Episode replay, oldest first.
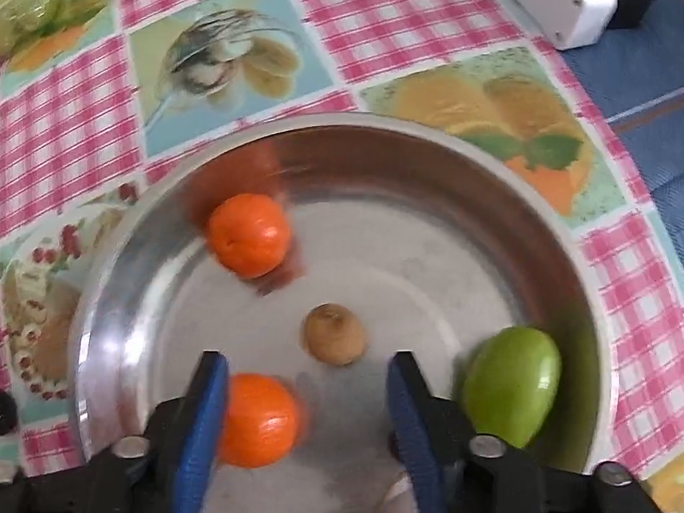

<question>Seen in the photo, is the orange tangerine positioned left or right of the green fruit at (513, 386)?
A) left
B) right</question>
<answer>A</answer>
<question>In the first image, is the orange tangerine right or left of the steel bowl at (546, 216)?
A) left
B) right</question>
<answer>A</answer>
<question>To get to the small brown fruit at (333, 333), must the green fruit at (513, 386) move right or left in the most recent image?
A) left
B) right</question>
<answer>A</answer>
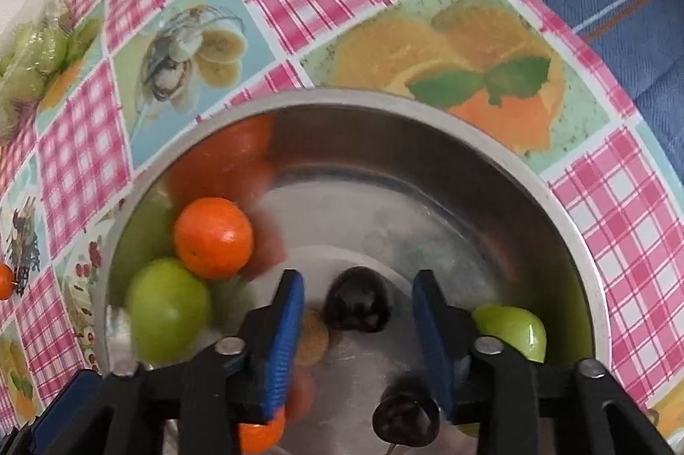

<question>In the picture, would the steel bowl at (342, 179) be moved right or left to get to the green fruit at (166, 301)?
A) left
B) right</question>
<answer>A</answer>
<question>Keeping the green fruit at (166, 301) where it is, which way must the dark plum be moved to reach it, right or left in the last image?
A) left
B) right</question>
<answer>A</answer>
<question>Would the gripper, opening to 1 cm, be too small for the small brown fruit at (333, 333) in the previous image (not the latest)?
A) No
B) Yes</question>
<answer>B</answer>
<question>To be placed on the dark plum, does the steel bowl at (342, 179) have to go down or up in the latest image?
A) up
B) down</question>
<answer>B</answer>
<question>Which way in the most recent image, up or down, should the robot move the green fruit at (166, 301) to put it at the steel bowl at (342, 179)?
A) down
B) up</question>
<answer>B</answer>
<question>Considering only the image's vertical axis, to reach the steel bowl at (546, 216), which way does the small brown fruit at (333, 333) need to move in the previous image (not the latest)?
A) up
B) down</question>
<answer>A</answer>
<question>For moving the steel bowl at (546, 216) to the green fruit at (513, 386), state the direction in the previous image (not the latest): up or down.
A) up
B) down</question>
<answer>B</answer>
